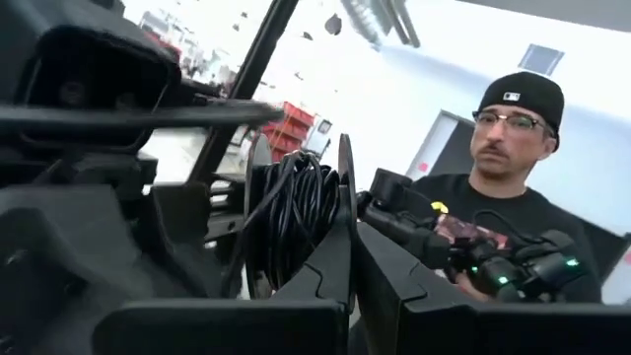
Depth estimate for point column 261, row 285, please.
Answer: ~113 millimetres.
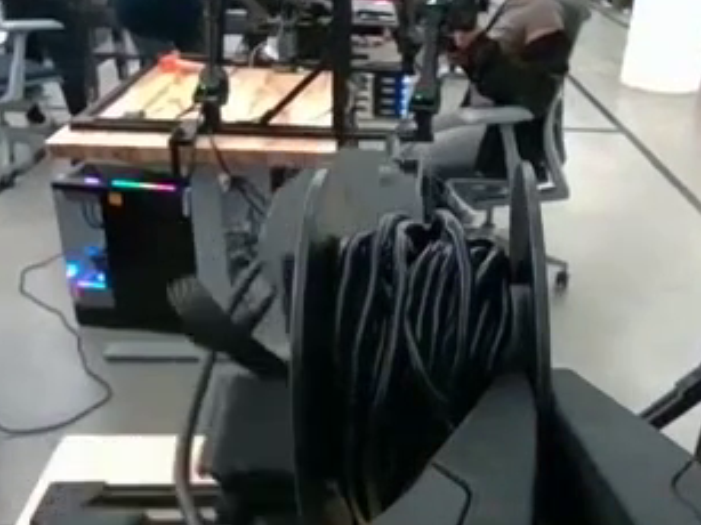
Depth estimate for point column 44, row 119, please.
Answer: ~4283 millimetres.
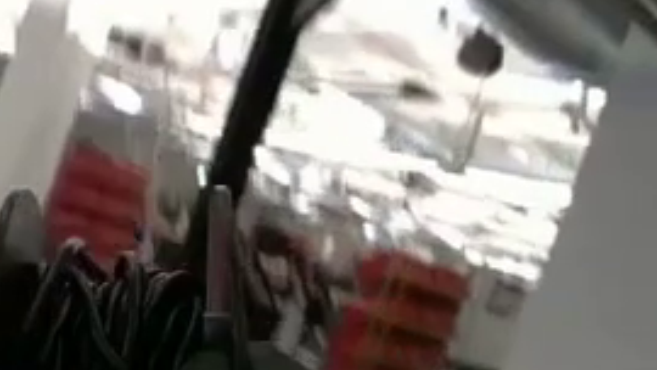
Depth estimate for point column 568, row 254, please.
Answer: ~3701 millimetres.
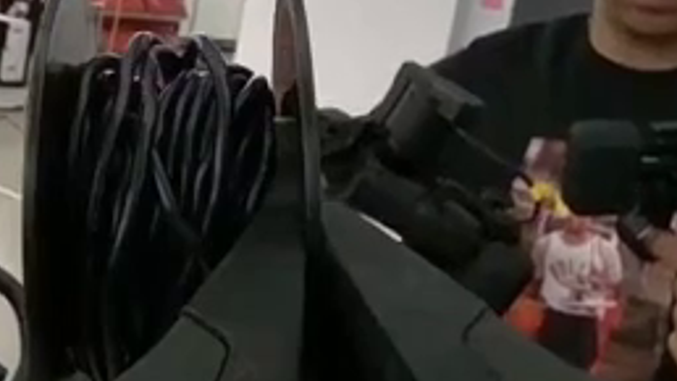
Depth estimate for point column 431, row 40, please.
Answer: ~3468 millimetres.
